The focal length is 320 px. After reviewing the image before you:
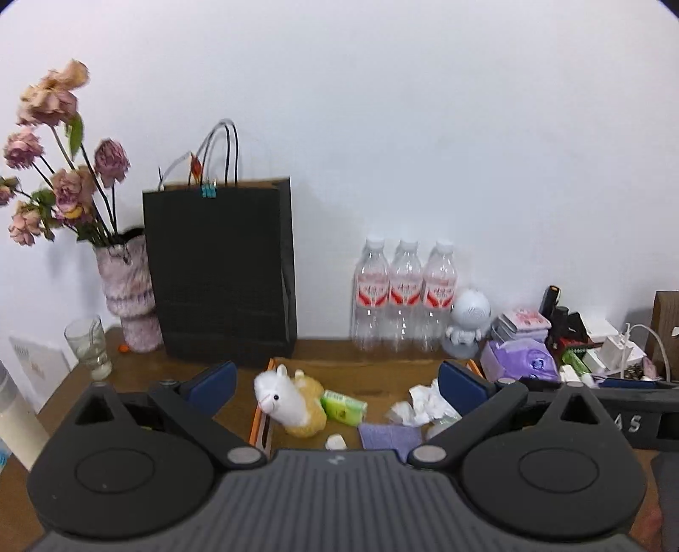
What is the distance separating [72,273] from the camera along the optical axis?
0.603 meters

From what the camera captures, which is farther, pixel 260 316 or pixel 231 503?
pixel 260 316

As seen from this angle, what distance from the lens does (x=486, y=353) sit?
1.740 feet

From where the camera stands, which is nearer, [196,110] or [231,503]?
[231,503]

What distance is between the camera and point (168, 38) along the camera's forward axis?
1.288 feet

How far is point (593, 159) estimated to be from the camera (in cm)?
47.2

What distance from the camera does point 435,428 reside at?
1.265 ft

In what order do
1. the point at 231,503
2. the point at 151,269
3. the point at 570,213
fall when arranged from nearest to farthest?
the point at 231,503, the point at 151,269, the point at 570,213

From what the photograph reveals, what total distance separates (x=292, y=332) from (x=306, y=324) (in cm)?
7.2

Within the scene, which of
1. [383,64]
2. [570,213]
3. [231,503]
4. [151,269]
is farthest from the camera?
[570,213]

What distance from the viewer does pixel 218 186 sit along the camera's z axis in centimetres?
43.7

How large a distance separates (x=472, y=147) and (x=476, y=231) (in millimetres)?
159

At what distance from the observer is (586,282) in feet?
1.956

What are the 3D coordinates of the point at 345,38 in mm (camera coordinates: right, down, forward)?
(13, -411, 412)

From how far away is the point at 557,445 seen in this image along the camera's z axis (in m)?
0.052

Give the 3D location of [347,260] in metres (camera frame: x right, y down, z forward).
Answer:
(0.018, -0.044, 0.586)

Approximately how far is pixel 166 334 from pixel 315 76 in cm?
53.1

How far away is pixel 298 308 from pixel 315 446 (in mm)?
296

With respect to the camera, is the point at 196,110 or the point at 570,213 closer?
the point at 196,110

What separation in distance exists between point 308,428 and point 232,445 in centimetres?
36.1

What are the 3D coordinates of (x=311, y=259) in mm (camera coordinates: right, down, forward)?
(-49, -47, 586)

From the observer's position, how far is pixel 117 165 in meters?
0.349

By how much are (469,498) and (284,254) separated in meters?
0.459
